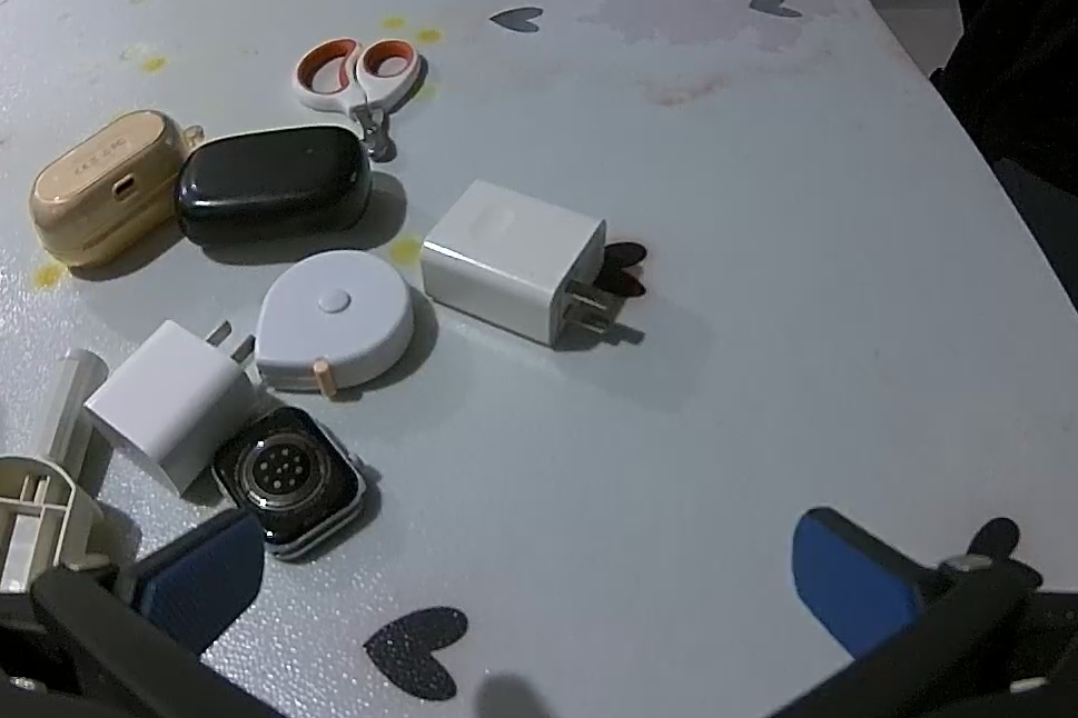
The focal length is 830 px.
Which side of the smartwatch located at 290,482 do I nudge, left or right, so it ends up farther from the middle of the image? right
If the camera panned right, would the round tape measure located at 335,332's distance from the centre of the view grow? yes
